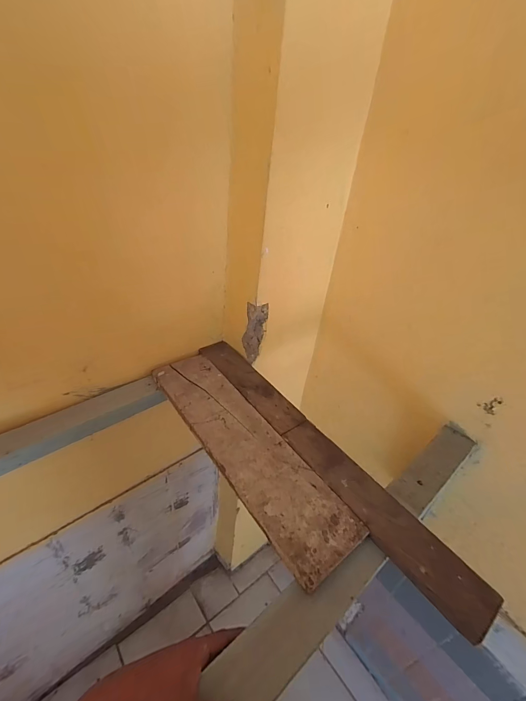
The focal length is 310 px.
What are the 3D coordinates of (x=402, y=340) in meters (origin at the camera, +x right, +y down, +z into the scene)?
(0.313, -0.022, 0.709)

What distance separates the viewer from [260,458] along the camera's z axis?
52.1 cm

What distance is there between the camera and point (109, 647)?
1087mm

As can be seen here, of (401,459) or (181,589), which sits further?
(181,589)

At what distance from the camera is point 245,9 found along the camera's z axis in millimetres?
476

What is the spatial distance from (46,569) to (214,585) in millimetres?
754

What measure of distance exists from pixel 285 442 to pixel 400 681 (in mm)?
1132

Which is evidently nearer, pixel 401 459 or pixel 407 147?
pixel 407 147

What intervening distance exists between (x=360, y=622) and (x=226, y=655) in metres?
1.06

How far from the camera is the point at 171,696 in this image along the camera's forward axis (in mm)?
301

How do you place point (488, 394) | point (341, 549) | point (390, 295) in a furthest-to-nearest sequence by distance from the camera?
1. point (390, 295)
2. point (488, 394)
3. point (341, 549)

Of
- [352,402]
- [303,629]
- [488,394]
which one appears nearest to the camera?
[303,629]

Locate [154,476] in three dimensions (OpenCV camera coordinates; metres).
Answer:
(-0.296, 0.343, 0.856)

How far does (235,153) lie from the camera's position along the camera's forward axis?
564mm

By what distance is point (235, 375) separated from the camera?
67.8 cm

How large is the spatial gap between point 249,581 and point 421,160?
1.53m

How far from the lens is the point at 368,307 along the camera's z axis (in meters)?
0.75

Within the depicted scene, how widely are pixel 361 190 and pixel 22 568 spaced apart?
3.659ft

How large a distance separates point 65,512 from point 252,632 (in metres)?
0.73

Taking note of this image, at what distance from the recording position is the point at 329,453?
542mm

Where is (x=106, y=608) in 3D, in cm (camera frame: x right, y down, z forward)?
(-49.8, 82.1, 100.3)

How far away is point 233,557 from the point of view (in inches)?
48.58

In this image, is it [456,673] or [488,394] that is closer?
[488,394]
